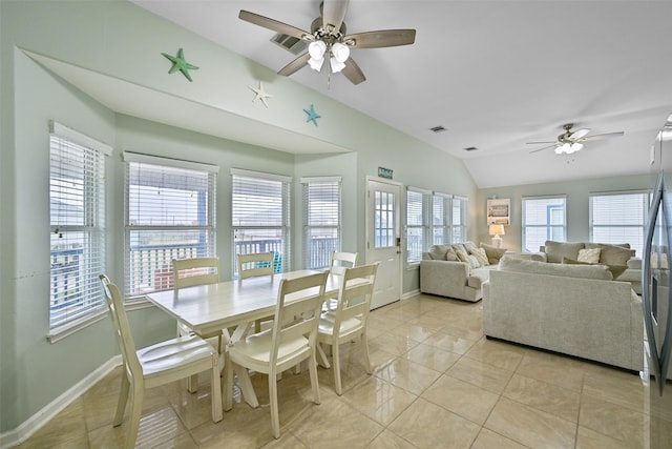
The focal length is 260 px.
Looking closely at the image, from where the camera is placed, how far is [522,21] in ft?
7.07

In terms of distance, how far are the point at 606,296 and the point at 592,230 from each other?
17.0 feet

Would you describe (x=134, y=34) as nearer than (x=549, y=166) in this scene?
Yes

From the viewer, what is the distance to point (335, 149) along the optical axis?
3.86m

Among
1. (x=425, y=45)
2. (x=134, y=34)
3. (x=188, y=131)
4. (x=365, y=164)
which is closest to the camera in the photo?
(x=134, y=34)

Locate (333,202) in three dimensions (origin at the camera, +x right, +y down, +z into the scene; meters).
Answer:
(-0.04, -0.33, 4.00)

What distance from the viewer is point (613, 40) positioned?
235cm

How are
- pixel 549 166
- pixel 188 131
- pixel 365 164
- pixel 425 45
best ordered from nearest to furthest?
pixel 425 45
pixel 188 131
pixel 365 164
pixel 549 166

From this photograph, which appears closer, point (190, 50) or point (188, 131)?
point (190, 50)

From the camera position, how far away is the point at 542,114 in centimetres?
397

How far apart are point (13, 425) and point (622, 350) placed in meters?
4.69

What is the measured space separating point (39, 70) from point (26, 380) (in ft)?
6.75

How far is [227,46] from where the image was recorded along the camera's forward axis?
99.5 inches

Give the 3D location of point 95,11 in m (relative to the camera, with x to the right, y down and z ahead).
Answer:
(-1.72, -1.52, 1.89)

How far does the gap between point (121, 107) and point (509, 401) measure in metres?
4.20

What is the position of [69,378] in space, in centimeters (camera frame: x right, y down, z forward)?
(-206, 119, 204)

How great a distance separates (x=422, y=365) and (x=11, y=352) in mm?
3065

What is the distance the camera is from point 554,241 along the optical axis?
6371mm

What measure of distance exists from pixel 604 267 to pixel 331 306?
2.74m

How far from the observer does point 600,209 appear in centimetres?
616

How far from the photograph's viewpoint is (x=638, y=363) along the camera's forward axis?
2.36 meters

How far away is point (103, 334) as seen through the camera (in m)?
2.44

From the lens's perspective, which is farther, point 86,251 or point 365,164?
point 365,164
